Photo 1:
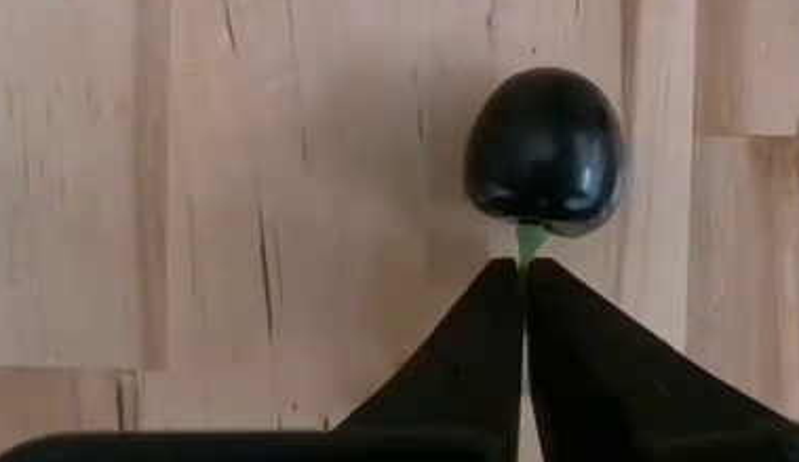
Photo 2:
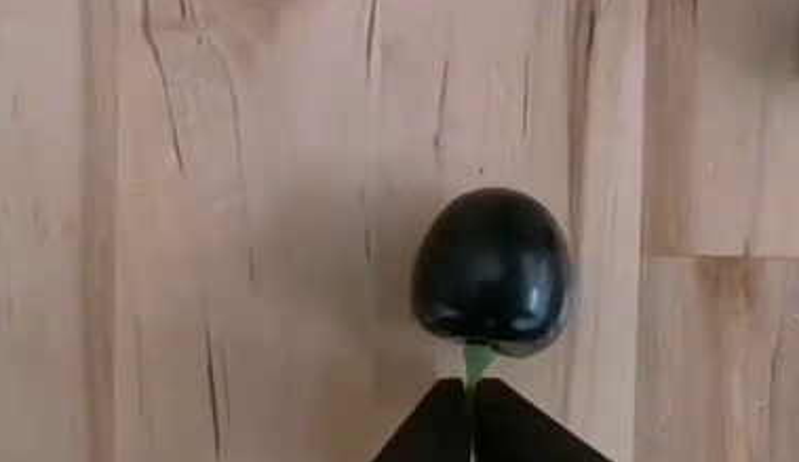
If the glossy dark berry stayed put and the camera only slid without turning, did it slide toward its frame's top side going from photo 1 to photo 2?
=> Yes.
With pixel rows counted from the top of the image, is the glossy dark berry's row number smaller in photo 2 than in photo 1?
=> No.
